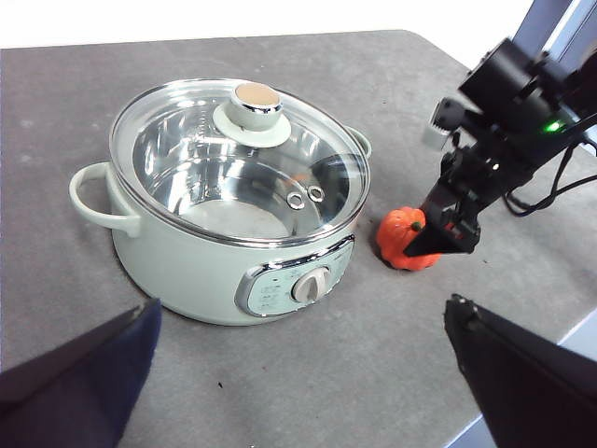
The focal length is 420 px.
The lid doesn't move. Which way, right or left, does the pumpkin need to travel in the image to reach it?
[A] right
[B] left
B
To get to the pot @ column 237, row 184, must the pumpkin move right or left in the picture?
[A] right
[B] left
B
